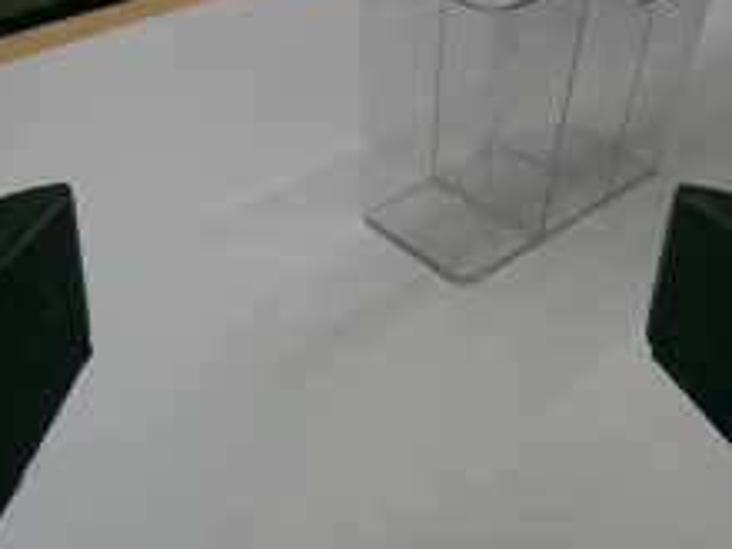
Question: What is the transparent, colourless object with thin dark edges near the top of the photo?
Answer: It is a clear plastic box or container.

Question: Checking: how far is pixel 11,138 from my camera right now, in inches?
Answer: Around 14.2 inches

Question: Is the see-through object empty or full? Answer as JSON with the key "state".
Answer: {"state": "empty"}

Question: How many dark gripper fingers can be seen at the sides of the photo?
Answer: Two fingers

